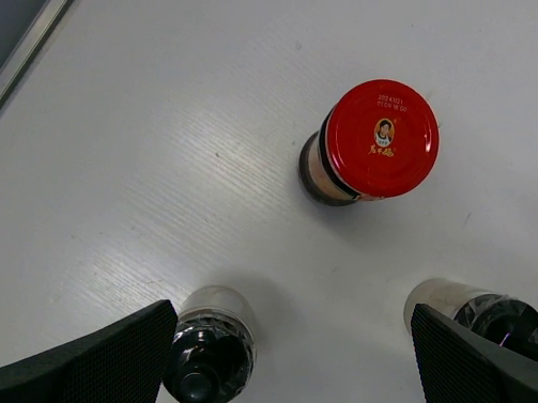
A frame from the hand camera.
fingertip-to-black-capped condiment bottle at pixel (x=213, y=355) distance ... 11 cm
range to the small red-capped cylindrical jar at pixel (x=374, y=146) from gripper tips ... 12 cm
